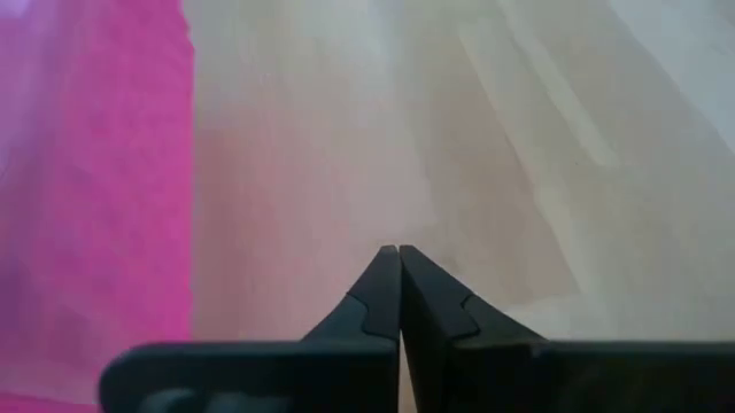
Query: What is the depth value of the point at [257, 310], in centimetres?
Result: 18.4 cm.
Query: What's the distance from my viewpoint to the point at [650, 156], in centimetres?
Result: 18.4 cm.
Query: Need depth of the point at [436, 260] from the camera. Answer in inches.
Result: 7.1 in.
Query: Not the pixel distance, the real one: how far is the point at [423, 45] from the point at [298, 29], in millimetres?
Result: 97 mm.
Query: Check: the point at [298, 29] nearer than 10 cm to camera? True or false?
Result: False.
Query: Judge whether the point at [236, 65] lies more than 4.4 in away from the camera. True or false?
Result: True.
